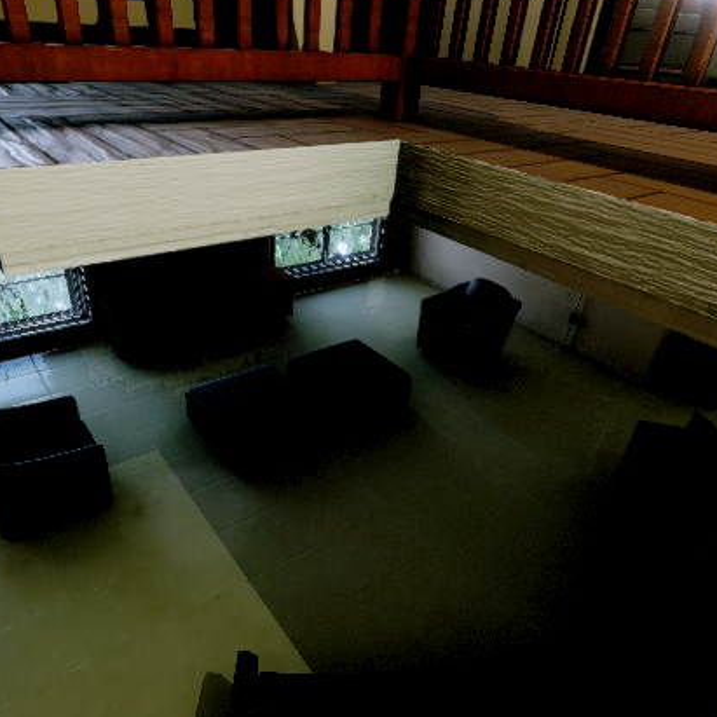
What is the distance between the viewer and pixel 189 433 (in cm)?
505

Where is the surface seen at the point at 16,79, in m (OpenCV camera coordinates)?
(-0.71, -0.57, 1.14)

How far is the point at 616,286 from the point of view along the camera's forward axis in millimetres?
1174

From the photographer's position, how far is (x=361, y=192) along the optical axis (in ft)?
5.00

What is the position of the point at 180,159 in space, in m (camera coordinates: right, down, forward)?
(-0.38, -0.41, 1.18)

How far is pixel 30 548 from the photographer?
3755 mm

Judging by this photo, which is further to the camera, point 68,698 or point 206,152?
point 68,698

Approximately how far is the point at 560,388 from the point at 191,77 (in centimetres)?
577

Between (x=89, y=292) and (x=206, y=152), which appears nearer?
(x=206, y=152)

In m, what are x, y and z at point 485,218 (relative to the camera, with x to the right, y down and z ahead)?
(0.30, -0.33, 1.38)

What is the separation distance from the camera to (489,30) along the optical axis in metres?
1.53

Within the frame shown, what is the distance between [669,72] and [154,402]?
6255 mm

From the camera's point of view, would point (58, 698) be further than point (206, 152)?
Yes

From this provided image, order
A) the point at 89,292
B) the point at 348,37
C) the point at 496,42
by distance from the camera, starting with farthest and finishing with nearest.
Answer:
the point at 89,292
the point at 496,42
the point at 348,37

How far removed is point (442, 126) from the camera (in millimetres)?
1793

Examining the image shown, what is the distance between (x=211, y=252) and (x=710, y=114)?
5723mm

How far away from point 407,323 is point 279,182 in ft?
20.3

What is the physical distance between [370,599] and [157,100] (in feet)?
10.5

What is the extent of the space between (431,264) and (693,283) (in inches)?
302

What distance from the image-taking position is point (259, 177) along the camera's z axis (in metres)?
1.31

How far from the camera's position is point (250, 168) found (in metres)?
1.29

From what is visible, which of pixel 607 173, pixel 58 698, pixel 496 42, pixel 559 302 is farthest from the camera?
pixel 559 302

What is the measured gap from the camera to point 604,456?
5384 mm
